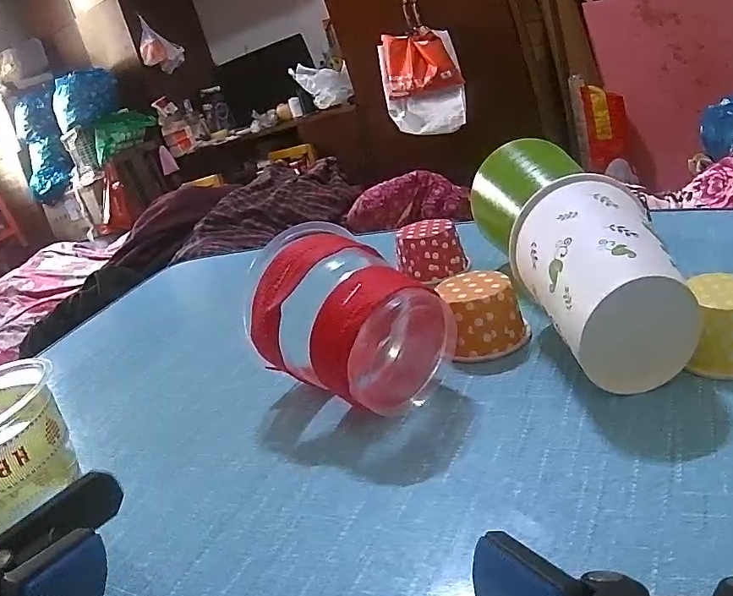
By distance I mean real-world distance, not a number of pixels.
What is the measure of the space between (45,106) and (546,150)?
11.070ft

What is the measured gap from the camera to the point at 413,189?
1.34 m

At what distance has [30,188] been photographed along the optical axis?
3.19m

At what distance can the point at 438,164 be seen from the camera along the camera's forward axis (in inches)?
100.87

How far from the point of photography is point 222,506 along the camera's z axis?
0.748 feet

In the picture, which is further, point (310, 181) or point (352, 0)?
point (352, 0)

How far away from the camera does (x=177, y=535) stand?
216 millimetres

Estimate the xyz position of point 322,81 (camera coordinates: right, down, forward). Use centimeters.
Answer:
(-17.7, -98.4, 274.9)

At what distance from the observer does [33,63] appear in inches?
126.21

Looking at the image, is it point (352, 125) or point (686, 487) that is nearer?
point (686, 487)

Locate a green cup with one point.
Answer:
(519,180)

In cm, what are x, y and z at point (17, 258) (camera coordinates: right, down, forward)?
(-191.4, -27.4, 313.1)

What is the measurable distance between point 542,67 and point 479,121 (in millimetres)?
346

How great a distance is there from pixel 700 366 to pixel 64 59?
12.765 ft

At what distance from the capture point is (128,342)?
0.43 metres

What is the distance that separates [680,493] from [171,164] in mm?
3249

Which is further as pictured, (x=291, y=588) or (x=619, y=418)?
(x=619, y=418)

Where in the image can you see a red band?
[350, 324]

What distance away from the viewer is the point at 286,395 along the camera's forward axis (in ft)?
0.98
